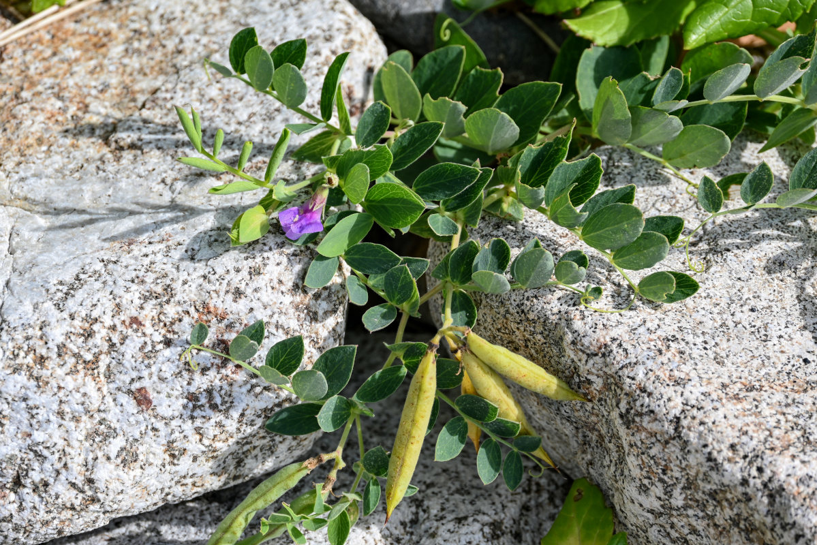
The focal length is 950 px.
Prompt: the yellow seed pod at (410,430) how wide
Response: Around 0.8 cm

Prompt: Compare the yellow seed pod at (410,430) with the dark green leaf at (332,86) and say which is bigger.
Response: The yellow seed pod

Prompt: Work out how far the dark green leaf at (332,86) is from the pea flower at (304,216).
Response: Around 4.4 cm

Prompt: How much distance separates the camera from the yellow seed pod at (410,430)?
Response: Around 26.9 cm

